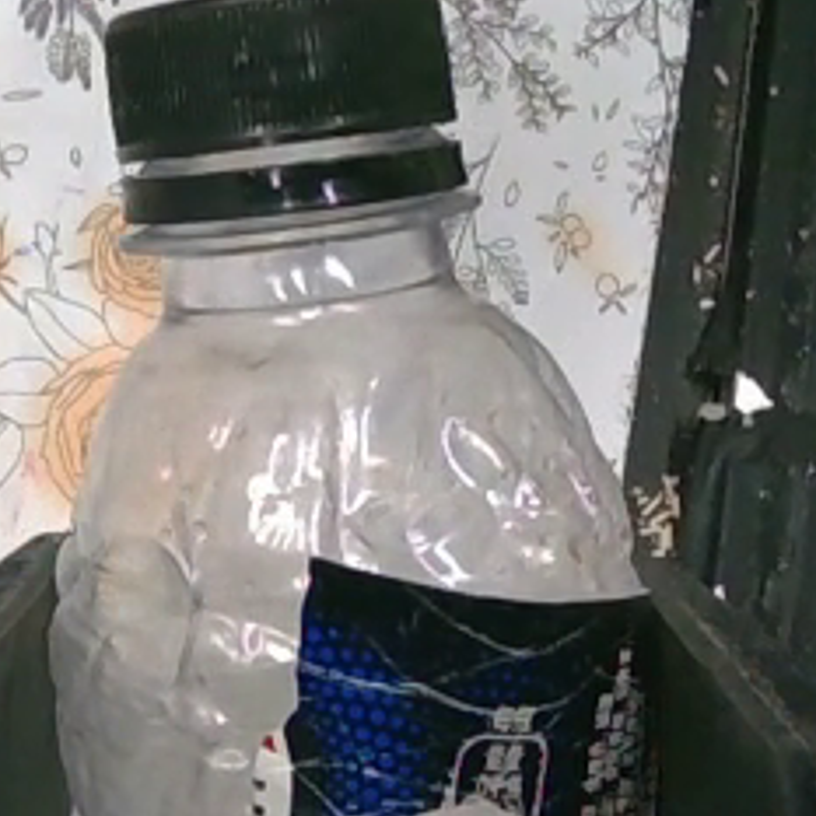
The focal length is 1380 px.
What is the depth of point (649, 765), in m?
0.12
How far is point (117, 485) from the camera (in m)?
0.12
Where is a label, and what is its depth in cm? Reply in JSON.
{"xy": [443, 698], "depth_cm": 10.4}
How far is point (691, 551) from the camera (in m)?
0.32
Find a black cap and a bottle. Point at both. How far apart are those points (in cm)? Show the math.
Black cap: pixel (309, 61), depth ≈ 10.8 cm
Bottle: pixel (348, 646), depth ≈ 10.3 cm
Offset in the image plane ≈ 4.5 cm
Depth offset = 10.8 − 10.3 = 0.5 cm
Distance = √(offset in the image plane² + depth offset²) = √(4.5² + 0.5²) = 4.5 cm
